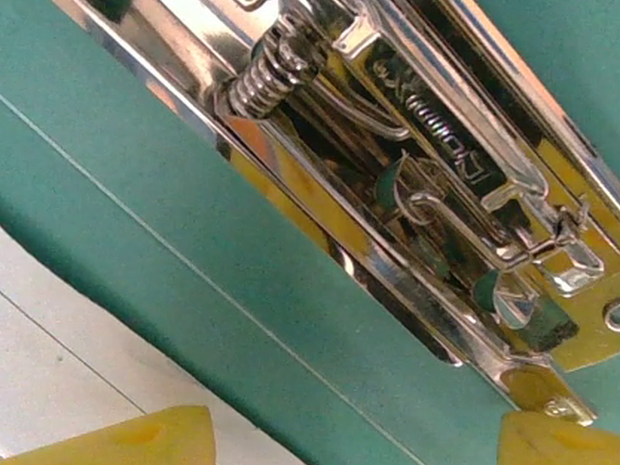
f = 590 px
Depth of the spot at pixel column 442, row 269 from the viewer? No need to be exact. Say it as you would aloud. eighty-two millimetres
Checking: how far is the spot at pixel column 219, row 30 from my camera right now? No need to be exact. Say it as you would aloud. seventy-three millimetres
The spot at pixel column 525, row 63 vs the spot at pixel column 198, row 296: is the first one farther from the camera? no
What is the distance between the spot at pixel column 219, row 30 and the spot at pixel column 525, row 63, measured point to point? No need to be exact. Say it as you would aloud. thirty-eight millimetres
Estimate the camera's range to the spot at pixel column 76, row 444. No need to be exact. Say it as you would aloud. seventy-nine millimetres
